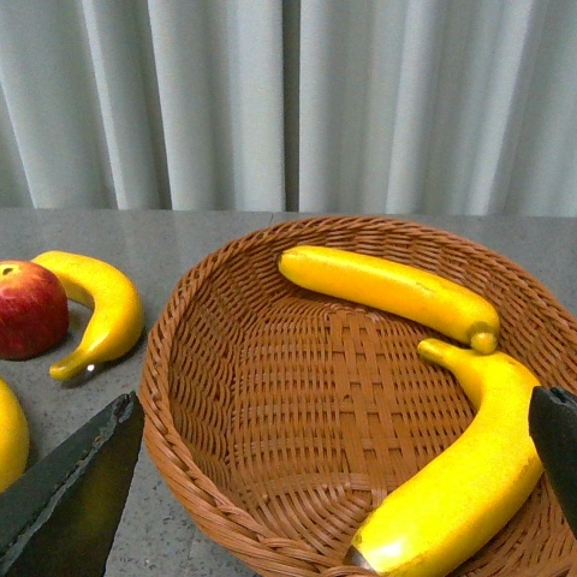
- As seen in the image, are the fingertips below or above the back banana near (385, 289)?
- In the image, the fingertips are below the back banana near (385, 289).
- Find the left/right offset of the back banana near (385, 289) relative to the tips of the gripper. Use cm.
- It's 7.0 cm right.
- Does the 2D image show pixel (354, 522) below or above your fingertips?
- Pixel (354, 522) appears below the fingertips in the 2D image.
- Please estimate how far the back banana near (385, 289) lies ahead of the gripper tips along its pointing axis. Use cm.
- 24.8 cm more.
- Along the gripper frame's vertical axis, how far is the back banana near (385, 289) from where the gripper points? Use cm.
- It's 11.3 cm down.
